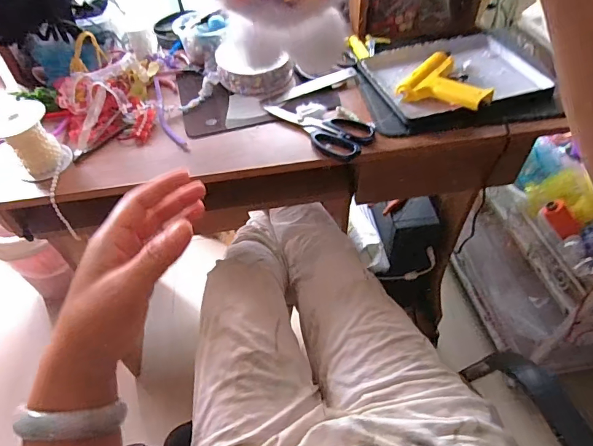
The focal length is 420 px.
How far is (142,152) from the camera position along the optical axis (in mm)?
611

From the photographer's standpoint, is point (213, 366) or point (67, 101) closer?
point (213, 366)

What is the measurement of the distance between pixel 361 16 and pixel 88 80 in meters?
0.484

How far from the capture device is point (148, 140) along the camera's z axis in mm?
620

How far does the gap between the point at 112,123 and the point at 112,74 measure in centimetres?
8.2

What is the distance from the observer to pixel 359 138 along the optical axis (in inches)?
23.08

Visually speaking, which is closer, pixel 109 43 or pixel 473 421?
pixel 473 421

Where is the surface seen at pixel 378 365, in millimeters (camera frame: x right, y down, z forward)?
(102, 178, 534)

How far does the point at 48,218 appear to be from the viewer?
638 millimetres

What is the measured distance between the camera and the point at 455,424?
477 mm

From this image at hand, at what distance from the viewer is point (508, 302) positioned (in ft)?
3.266

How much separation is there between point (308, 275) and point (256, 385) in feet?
0.597

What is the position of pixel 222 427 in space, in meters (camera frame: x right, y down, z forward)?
(-0.088, 0.241, 0.492)

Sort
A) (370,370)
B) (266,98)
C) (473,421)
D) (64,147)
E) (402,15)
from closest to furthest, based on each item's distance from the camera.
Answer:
(473,421) < (370,370) < (64,147) < (266,98) < (402,15)

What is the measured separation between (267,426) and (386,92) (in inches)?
19.51

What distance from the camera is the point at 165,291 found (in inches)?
50.07

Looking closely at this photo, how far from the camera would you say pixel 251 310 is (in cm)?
56.3

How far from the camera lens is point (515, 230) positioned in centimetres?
96.4

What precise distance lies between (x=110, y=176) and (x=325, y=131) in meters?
0.318

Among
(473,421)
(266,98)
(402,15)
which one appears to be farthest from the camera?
(402,15)

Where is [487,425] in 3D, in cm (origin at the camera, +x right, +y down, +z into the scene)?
(21.6, 23.0, 49.6)

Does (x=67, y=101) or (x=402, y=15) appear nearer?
(x=67, y=101)

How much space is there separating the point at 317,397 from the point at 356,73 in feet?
1.648
